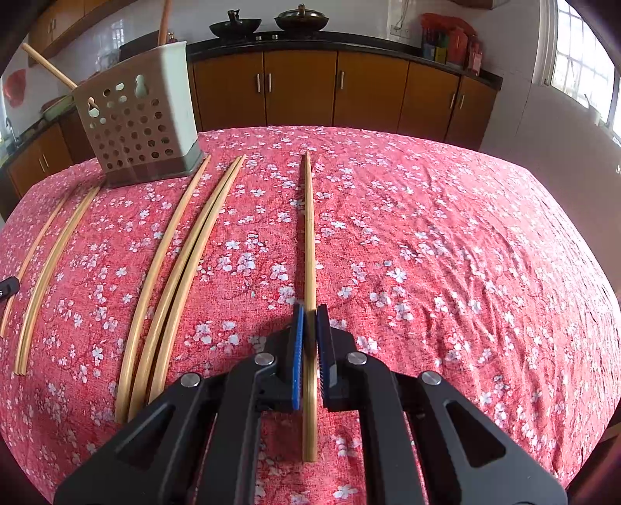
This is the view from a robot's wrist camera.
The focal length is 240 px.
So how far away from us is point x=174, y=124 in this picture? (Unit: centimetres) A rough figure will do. It's 17 cm away.
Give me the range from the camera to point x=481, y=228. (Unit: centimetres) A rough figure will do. Somewhere near 19 cm.
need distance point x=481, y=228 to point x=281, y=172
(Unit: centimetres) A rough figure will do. About 20 cm, straight-line.
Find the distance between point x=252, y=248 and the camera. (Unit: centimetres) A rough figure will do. About 16 cm from the camera.
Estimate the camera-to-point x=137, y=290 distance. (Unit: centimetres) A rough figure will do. It's roughly 13 cm from the lens.
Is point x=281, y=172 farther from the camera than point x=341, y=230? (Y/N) Y
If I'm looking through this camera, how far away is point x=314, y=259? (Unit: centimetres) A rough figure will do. About 15 cm.
